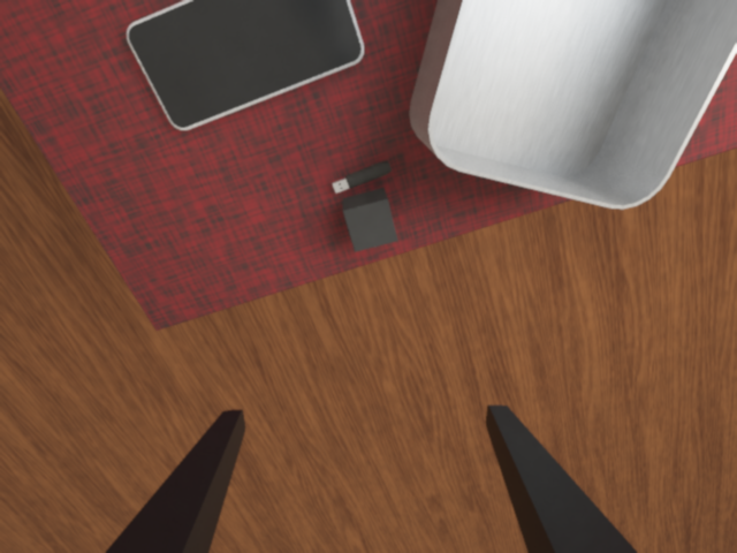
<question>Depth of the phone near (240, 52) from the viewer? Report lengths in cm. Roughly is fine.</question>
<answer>31 cm</answer>
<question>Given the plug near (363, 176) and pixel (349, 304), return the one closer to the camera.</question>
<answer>The plug near (363, 176)</answer>
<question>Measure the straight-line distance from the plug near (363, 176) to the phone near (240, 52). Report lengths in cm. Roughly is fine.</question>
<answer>12 cm</answer>
